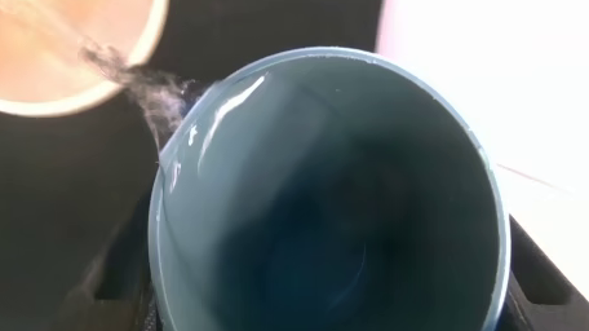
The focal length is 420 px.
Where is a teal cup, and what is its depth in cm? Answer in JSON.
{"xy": [323, 150], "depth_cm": 11.6}
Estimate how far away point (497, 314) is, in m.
0.075
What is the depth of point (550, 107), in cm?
43.1
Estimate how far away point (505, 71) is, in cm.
43.6
